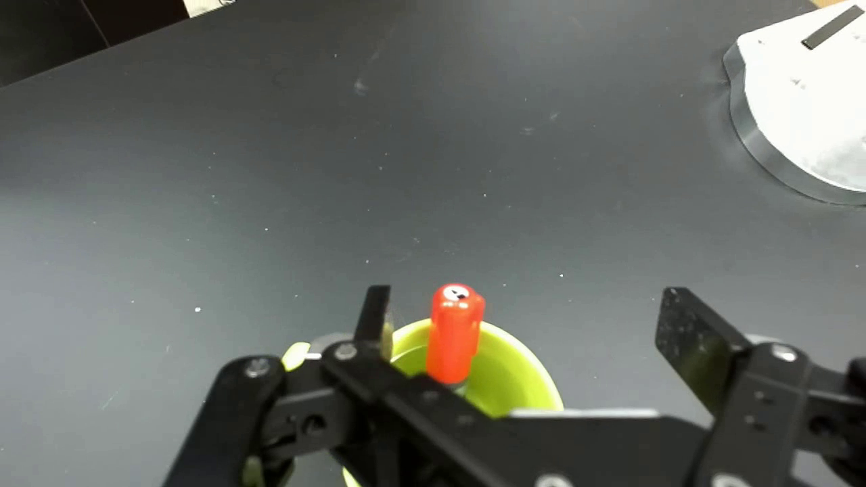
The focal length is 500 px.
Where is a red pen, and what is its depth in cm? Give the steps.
Position in the image: (453, 339)
Opposite edges: (429, 331), (479, 338)
Apparent size = √((479 − 429)² + (338 − 331)²) = 50 px
Actual size ≈ 1.9 cm
Distance from the camera = focal length × actual size / apparent size = 500 × 1.9 / 50 = 19.0 cm
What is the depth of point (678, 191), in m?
0.37
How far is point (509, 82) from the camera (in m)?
0.39
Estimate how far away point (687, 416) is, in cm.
29.7
